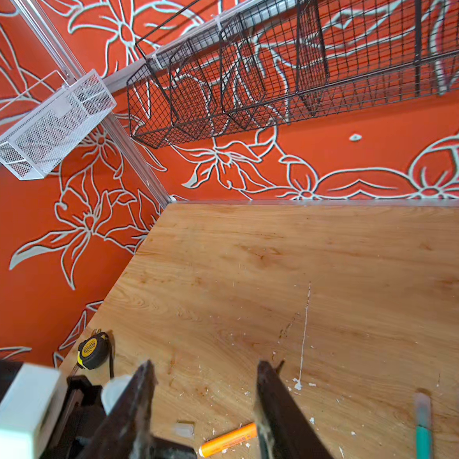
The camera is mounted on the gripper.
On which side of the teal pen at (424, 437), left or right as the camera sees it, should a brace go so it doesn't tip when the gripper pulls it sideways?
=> left
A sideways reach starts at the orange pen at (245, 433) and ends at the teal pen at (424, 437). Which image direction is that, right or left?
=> right
